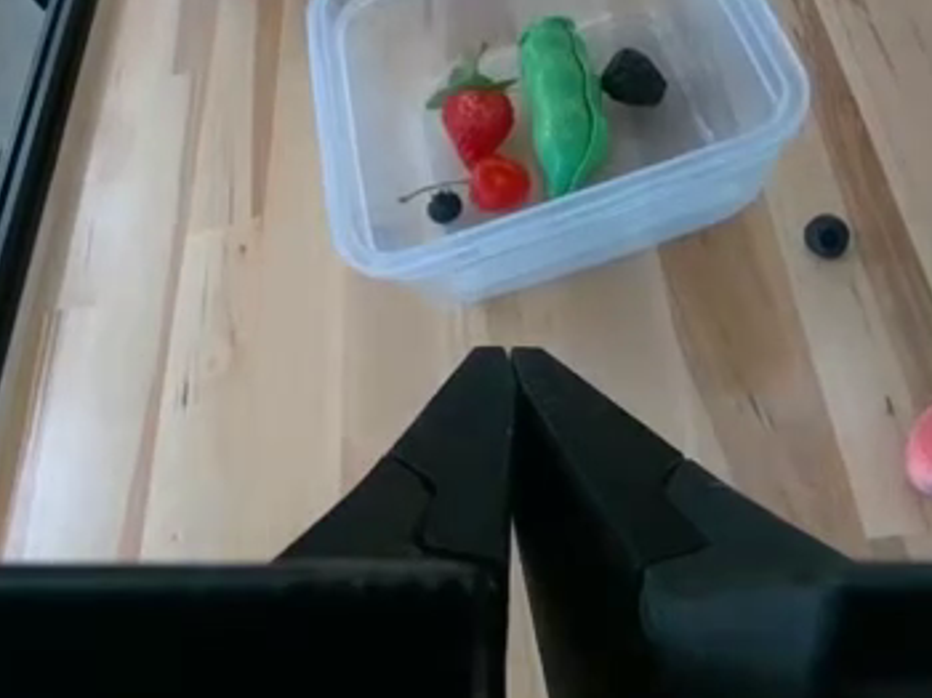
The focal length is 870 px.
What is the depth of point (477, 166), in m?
0.364
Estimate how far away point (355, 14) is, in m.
0.382
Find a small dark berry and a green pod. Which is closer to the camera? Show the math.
Small dark berry: pixel (824, 233), depth ≈ 30.8 cm
Green pod: pixel (557, 83), depth ≈ 35.7 cm
Compare the depths: 30.8 < 35.7
Closer: small dark berry
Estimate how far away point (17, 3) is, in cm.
246.8
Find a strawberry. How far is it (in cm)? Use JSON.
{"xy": [475, 102], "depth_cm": 37.0}
